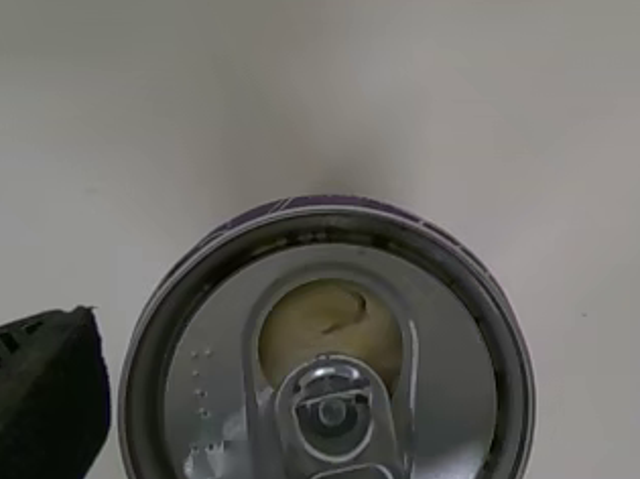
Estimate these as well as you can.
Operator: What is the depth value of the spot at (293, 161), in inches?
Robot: 10.0
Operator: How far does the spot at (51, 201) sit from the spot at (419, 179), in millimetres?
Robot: 113
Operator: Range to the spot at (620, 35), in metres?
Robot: 0.250
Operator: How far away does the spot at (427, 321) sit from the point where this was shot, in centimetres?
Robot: 10.4
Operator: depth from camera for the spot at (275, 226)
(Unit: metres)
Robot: 0.105
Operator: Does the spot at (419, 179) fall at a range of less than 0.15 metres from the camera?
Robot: nope
